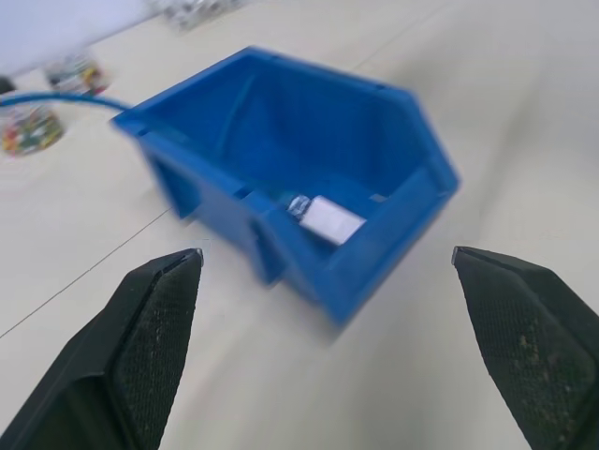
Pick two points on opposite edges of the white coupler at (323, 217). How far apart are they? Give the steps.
True size ≈ 2.3 cm
Opposite edges: (315, 233), (332, 202)
Apparent size = √((332 - 315)² + (233 - 202)²) = 35 px
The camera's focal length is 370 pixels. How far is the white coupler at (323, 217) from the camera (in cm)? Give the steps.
Distance from the camera = focal length × true size / apparent size = 370 × 2.3 / 35 = 24.3 cm
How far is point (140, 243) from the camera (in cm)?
27.2
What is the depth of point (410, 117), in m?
0.21
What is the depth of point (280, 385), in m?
0.19
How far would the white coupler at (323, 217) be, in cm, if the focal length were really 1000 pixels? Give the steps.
Distance from the camera = focal length × true size / apparent size = 1000 × 2.3 / 35 = 65.7 cm
